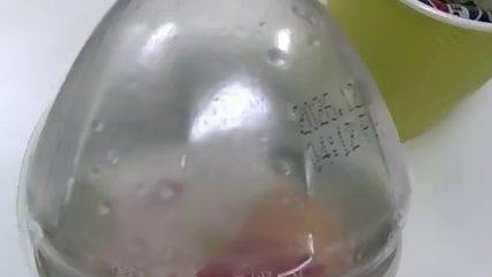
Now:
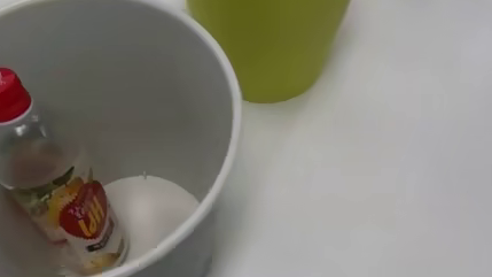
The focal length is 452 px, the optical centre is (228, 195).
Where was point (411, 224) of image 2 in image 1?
out of view
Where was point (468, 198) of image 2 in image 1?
out of view
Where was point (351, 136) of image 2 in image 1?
[446, 209]
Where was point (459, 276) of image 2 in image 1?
out of view
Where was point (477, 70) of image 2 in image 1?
out of view
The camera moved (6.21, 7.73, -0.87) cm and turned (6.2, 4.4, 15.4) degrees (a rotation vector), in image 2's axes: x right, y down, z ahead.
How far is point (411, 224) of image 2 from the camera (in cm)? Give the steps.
Same point in image 1: out of view, so can't triangulate
Estimated depth ≈ 46.1 cm
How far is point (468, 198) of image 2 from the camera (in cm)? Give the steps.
Same point in image 1: out of view, so can't triangulate
Estimated depth ≈ 46.9 cm
